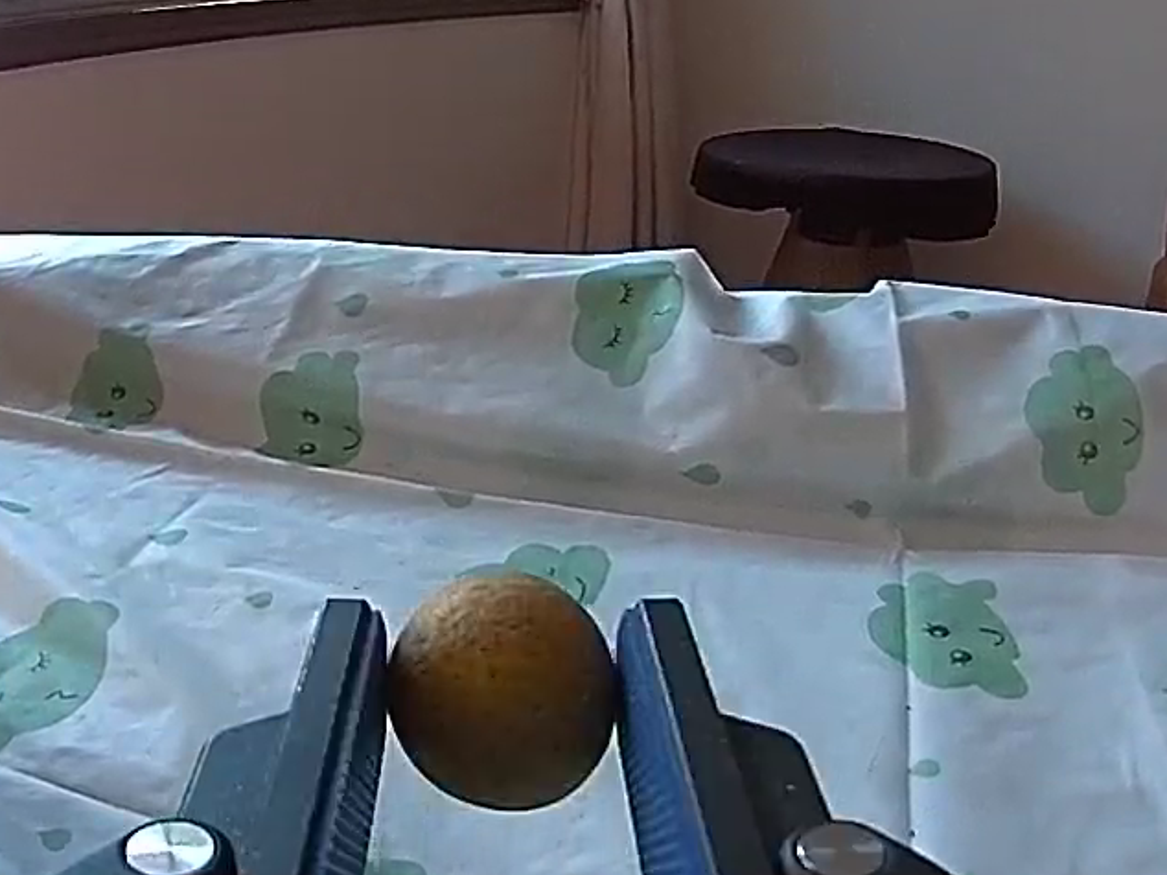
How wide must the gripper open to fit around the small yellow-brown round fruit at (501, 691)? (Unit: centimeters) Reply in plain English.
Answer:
About 2.4 cm.
